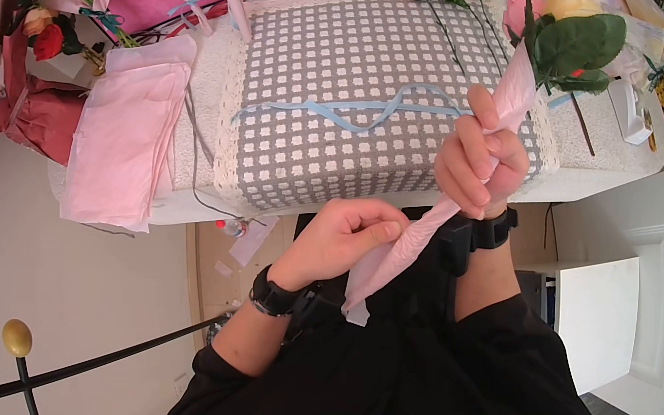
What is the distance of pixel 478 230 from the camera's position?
10.96 inches

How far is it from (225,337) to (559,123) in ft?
1.829

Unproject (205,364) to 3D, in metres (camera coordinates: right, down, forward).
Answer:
(-0.169, 0.202, 0.329)

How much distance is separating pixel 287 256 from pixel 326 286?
5.8 centimetres

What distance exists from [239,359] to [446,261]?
26.3 centimetres

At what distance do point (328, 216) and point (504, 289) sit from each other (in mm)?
221

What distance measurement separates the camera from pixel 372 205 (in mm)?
280

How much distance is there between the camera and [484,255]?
0.292 meters

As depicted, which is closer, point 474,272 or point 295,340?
point 474,272

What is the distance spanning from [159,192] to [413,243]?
0.341 meters

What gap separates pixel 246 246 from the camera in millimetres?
1272

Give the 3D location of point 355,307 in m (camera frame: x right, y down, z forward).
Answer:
(0.027, 0.113, 0.327)

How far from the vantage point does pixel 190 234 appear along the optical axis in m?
1.259

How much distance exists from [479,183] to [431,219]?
2.58 inches

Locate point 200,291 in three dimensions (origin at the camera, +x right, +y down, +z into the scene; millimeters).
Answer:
(-610, 378, 1249)

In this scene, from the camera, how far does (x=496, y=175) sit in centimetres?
23.0

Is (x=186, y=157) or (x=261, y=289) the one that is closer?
(x=261, y=289)

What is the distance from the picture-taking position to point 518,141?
20.6 centimetres

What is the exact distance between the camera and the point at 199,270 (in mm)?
1276

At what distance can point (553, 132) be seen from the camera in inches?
13.53
